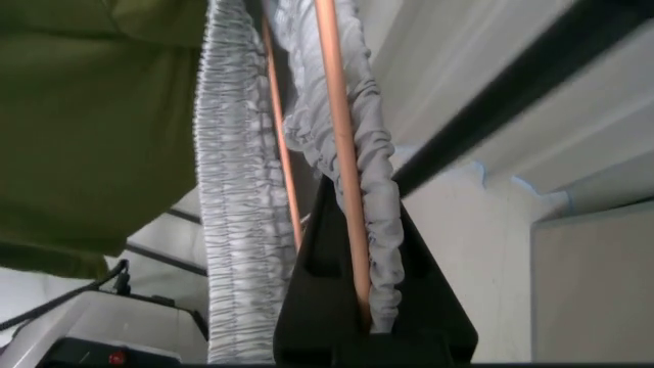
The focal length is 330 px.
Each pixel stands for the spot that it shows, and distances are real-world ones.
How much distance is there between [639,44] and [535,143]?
0.428 m

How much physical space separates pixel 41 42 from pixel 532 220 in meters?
1.511

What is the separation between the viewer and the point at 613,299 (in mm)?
940

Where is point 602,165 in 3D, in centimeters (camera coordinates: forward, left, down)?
(115.2, -98.4, -6.7)

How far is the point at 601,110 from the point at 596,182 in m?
0.388

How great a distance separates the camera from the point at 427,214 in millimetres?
1239

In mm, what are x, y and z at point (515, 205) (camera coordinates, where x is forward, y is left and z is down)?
(1310, -763, 88)

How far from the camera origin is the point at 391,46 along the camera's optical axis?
895 millimetres

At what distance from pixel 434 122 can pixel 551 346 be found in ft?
2.745

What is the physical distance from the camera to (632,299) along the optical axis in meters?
0.899

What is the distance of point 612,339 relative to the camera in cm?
91.0

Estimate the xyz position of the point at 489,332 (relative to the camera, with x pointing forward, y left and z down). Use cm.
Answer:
(113.5, -57.4, 51.7)

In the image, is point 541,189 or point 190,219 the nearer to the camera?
point 190,219

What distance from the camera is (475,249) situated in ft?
4.034

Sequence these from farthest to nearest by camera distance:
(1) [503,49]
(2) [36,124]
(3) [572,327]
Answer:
(3) [572,327] > (1) [503,49] > (2) [36,124]

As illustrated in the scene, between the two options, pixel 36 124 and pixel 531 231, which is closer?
pixel 36 124

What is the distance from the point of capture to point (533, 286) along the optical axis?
1.203 meters

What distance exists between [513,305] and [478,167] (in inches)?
20.91

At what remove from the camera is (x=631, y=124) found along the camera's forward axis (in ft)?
3.205

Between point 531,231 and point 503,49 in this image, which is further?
point 531,231

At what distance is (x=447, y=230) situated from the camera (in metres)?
1.233

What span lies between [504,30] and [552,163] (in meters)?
0.690

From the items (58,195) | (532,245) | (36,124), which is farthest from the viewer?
(532,245)
